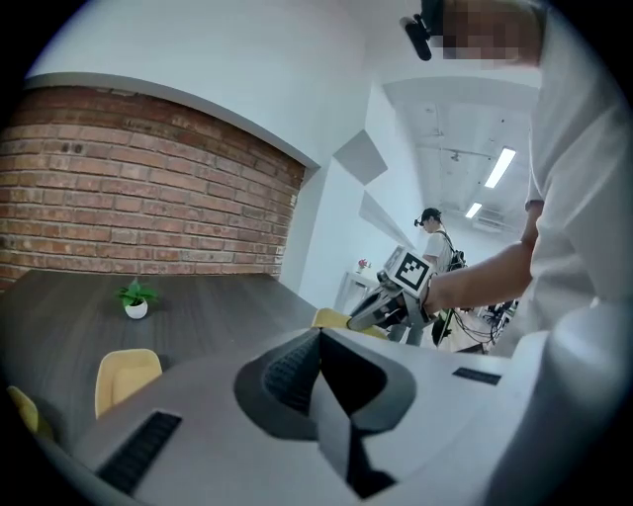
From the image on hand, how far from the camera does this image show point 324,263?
901mm

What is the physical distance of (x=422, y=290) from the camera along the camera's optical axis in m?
0.229

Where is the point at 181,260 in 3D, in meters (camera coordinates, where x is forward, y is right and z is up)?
(0.506, -0.570, -0.025)

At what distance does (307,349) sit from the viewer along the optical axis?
0.084 metres

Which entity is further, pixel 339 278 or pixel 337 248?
pixel 339 278

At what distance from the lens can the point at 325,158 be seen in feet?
2.392

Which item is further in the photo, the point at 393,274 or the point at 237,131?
the point at 237,131

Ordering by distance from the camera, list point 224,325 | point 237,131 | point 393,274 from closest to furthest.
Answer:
point 393,274 < point 224,325 < point 237,131

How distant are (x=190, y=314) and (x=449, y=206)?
19.467 ft

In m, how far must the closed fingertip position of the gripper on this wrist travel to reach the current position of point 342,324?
0.201

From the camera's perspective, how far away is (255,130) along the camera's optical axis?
0.493 m

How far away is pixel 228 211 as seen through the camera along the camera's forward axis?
2.004ft

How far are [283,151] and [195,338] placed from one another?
827 millimetres

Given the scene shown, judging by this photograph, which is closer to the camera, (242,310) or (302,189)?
(242,310)

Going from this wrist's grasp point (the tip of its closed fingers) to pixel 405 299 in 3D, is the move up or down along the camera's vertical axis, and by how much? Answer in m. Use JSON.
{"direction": "down", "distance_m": 0.025}

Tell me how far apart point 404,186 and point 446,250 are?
130.5 cm

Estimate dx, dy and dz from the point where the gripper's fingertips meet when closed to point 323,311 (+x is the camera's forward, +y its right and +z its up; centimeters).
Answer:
(17.0, 0.7, -5.9)

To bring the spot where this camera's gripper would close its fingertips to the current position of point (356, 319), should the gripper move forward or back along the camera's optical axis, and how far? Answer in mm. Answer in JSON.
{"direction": "forward", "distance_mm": 157}

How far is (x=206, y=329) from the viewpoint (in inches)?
12.40

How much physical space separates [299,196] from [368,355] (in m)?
0.891

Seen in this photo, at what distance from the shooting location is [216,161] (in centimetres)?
49.9

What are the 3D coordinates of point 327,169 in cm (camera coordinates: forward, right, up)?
(72.5, 6.1, 45.0)

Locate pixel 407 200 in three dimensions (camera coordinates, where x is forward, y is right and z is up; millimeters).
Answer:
(2208, 1543, 919)

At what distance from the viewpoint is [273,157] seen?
2.223 feet

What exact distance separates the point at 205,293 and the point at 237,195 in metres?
0.445

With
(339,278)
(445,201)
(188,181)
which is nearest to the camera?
(188,181)

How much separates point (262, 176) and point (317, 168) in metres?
0.308
